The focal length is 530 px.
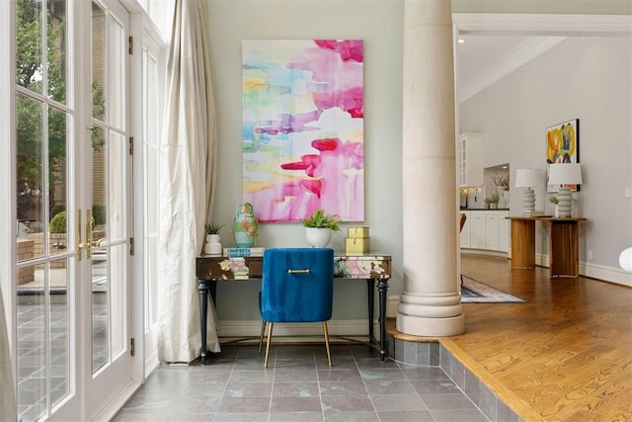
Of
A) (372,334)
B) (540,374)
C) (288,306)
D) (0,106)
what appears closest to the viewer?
(0,106)

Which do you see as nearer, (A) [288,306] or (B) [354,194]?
(A) [288,306]

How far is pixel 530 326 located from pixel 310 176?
80.0 inches

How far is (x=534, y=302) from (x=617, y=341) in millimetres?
1513

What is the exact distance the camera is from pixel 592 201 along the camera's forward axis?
684 cm

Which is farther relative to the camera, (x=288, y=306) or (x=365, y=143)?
(x=365, y=143)

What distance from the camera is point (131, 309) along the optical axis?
3209mm

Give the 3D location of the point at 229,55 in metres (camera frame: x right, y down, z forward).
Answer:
(-0.70, -1.25, 4.29)

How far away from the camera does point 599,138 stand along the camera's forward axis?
21.9 feet

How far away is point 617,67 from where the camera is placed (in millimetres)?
6301

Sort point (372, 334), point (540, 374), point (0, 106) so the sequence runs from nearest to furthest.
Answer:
1. point (0, 106)
2. point (540, 374)
3. point (372, 334)

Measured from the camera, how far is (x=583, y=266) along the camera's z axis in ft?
23.0

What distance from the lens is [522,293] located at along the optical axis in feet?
18.6

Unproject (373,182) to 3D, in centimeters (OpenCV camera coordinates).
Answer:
(47, -23, 432)

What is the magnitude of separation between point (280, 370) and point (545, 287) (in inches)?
151

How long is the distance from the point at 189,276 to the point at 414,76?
6.97 ft

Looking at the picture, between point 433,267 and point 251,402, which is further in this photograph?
point 433,267

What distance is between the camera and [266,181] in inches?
167

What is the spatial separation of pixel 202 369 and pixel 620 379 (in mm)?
2488

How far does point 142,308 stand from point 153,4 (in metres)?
2.14

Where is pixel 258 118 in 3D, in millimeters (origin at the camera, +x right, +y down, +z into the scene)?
(-461, -741, 4254)

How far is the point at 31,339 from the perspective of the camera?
199cm

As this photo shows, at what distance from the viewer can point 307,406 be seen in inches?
113
